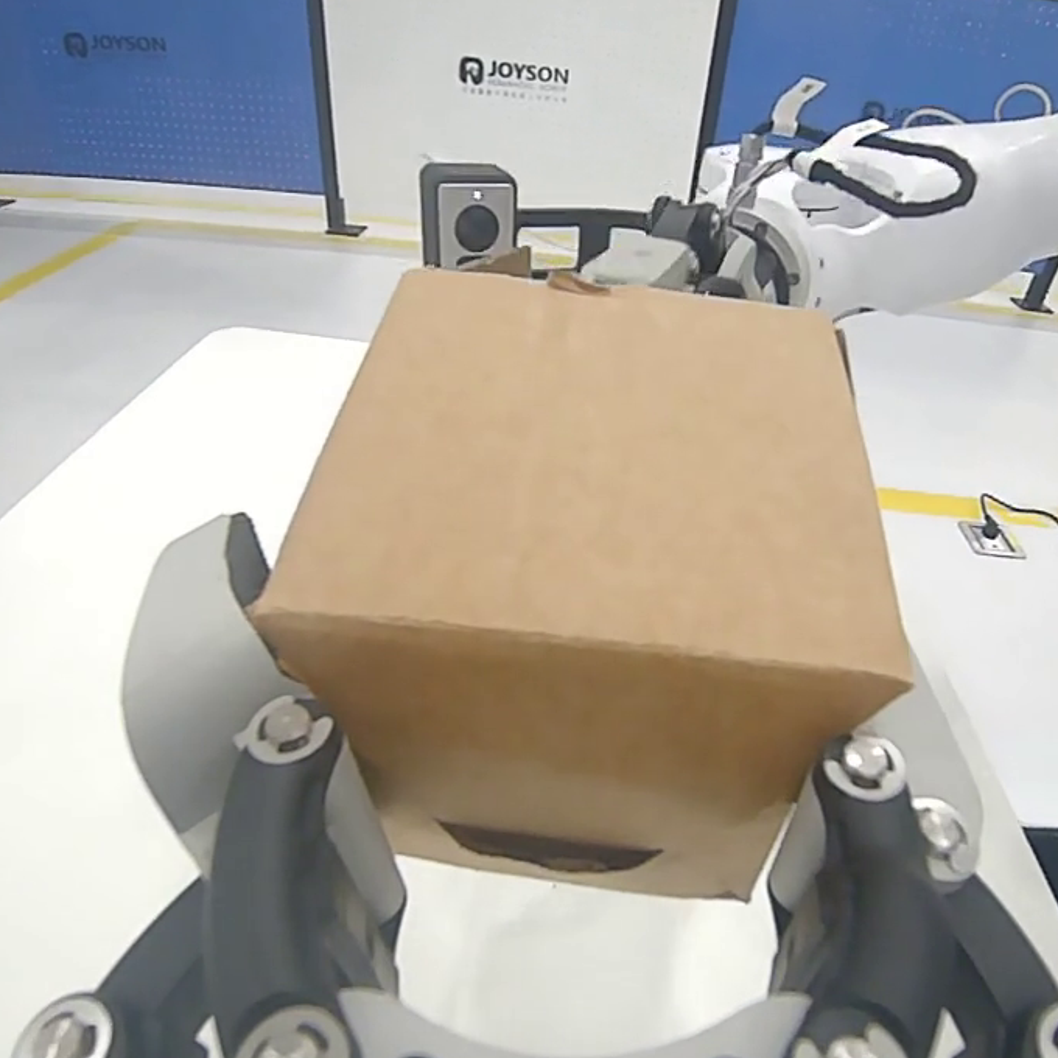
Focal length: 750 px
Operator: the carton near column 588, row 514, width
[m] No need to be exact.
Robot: around 0.07 metres
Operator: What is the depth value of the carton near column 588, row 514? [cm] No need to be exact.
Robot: around 9 centimetres
